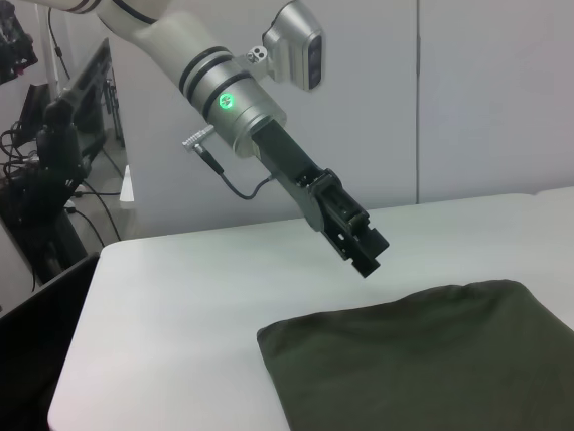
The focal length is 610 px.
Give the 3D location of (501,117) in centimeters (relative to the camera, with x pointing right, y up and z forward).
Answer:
(29.6, 13.5, 83.9)

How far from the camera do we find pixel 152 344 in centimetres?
52.9

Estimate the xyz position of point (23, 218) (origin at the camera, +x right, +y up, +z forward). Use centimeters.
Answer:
(-70.3, -0.7, 166.3)

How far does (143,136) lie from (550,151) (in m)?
0.56

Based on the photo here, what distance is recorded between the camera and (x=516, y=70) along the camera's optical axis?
81.6 cm

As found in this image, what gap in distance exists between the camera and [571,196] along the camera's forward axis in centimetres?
84.1

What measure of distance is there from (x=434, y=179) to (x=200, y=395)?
20.82 inches

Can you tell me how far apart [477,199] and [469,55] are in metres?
0.20

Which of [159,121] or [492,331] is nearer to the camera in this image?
[492,331]

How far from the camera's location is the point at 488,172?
86.8 centimetres

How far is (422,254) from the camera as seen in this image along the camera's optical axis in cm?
68.2

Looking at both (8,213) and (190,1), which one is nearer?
(190,1)

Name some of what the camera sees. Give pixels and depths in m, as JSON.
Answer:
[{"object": "pale wall", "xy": [497, 78], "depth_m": 0.817}]

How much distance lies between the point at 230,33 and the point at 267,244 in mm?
264

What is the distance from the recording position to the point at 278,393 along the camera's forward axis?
0.43 metres

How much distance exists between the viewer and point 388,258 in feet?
2.22

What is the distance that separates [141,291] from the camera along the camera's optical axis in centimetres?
64.3

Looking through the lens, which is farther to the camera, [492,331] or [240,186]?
[240,186]
